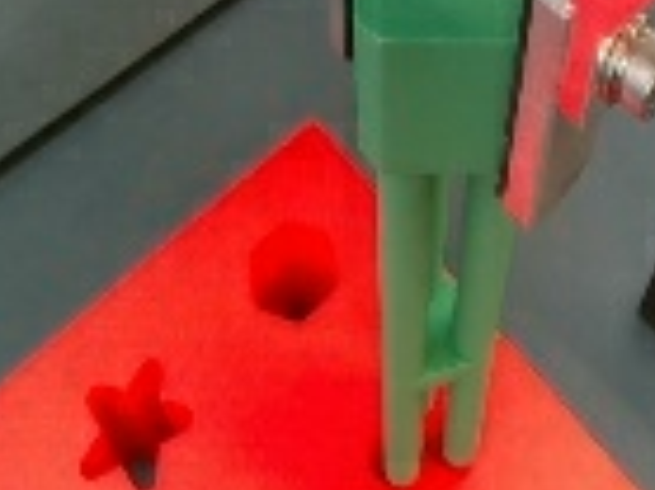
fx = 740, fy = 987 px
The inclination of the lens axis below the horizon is 55 degrees.
